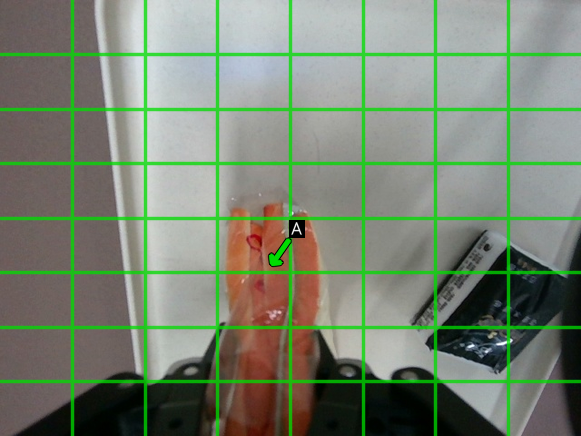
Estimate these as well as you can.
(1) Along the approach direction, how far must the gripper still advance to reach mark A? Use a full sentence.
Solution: In the gripper's forward direction, the gap from the tips to mark A measures 1.4 centimetres.
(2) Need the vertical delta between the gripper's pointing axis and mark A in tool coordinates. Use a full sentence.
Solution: Seen from the wrist camera, mark A sits off the gripper axis vertically, at 3.0 centimetres up.
